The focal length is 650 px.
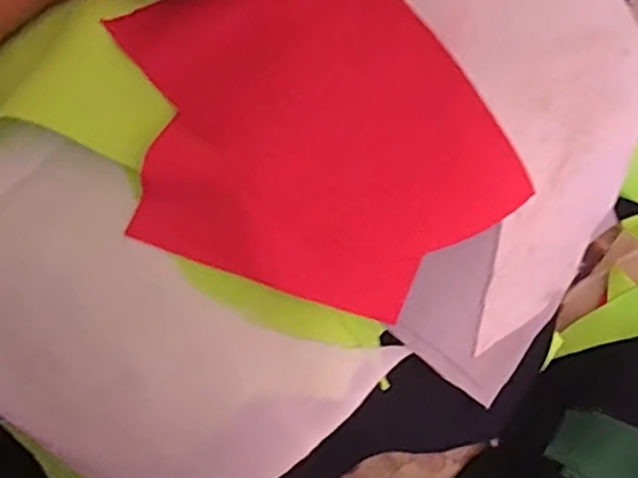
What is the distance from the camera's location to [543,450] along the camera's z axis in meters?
0.450

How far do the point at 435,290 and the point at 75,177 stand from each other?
13.4 centimetres

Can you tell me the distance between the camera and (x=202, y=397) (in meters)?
0.232

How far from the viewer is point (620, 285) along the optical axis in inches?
19.50

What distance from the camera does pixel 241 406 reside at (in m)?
0.225

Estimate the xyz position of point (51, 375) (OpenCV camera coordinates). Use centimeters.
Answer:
(-9.8, 5.0, 24.6)

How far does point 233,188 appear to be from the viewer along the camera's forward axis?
23.5 centimetres

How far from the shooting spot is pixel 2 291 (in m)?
0.240

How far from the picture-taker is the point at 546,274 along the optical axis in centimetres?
27.0

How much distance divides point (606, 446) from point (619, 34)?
30.8cm

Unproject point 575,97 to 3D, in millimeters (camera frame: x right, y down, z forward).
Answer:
(96, -53, 237)

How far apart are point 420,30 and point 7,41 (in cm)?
16.3

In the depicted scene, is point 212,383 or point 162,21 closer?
point 212,383

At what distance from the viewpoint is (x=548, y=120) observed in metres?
0.236

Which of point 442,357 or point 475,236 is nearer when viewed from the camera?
point 475,236

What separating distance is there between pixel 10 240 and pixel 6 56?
0.243 feet

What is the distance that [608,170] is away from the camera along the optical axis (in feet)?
0.829

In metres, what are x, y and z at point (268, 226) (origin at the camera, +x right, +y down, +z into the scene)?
(-0.018, -0.005, 0.235)

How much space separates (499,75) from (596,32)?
43mm

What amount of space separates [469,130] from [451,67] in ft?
0.080
